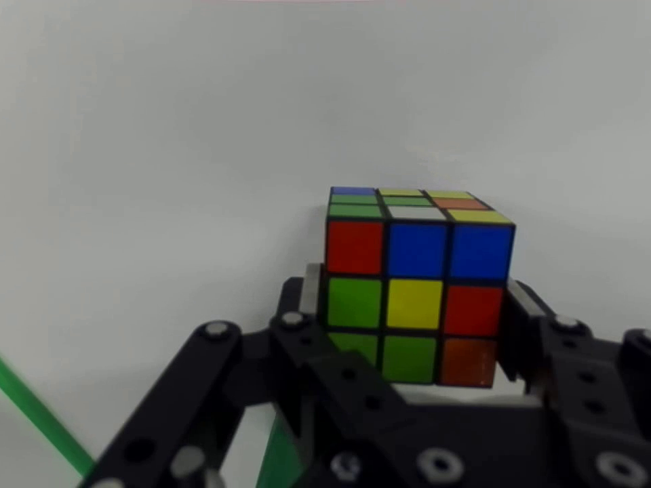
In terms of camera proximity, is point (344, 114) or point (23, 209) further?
point (23, 209)

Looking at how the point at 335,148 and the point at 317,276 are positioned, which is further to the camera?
the point at 335,148

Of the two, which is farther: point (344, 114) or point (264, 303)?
point (264, 303)

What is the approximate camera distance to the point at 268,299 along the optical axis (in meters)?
0.219

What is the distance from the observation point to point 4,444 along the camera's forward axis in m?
0.257

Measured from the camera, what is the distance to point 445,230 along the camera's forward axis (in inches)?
5.68

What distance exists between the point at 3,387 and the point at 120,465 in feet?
0.706

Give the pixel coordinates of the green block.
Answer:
[279, 453]

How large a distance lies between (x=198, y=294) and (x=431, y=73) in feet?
0.467

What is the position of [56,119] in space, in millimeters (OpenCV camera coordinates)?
(-119, -55, 200)

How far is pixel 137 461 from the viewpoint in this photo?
81 mm

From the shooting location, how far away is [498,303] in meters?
0.150

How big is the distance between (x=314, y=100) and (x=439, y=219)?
79mm

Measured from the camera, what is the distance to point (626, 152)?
0.190 meters

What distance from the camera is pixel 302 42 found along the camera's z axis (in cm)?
18.5

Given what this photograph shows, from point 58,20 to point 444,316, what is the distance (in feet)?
0.632

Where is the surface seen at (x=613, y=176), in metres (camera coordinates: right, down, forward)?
(0.115, -0.027, 0.193)

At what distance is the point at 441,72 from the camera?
7.28 inches
